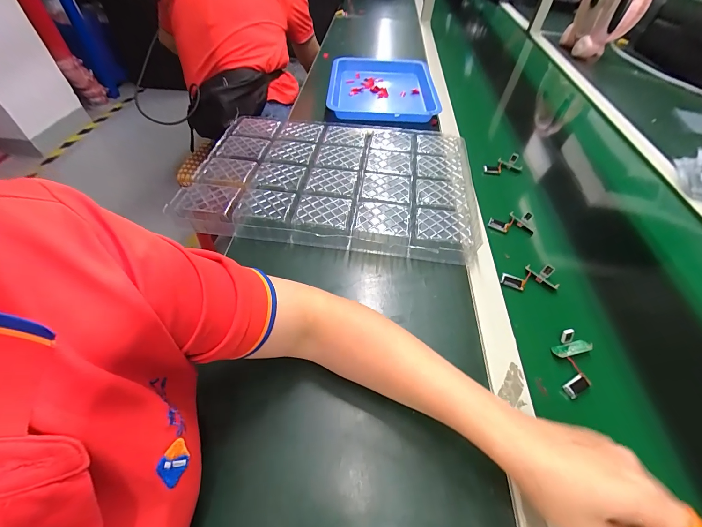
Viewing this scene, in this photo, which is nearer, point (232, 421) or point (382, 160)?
point (232, 421)

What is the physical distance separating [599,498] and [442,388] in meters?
0.11

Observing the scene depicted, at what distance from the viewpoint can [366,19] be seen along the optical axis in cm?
112.5

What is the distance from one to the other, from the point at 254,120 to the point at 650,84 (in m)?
1.23

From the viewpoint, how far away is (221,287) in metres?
0.22

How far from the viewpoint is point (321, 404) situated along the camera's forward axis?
31.5cm

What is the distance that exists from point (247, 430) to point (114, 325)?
19.3 cm

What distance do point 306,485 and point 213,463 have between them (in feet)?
0.29

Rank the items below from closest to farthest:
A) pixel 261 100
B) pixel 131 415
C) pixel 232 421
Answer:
pixel 131 415
pixel 232 421
pixel 261 100

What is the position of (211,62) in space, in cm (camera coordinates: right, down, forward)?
(-36.1, -52.2, 79.0)

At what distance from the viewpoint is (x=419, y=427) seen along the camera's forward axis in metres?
0.31

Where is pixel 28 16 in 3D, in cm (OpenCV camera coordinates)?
(-135.2, -103.4, 127.7)

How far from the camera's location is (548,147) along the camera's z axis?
4.863ft

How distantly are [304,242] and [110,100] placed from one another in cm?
209.3

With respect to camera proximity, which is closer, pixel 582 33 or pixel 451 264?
pixel 451 264

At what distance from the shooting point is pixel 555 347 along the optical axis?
14.44 inches

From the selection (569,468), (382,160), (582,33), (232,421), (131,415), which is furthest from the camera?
(582,33)

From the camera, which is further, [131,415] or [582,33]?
[582,33]

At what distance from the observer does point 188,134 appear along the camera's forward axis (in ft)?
6.08

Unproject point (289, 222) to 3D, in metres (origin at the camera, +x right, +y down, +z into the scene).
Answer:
(-0.088, -0.059, 0.432)

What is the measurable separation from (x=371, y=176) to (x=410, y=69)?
1.657 ft

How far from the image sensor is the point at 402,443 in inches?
11.75

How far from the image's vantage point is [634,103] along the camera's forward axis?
1.01m
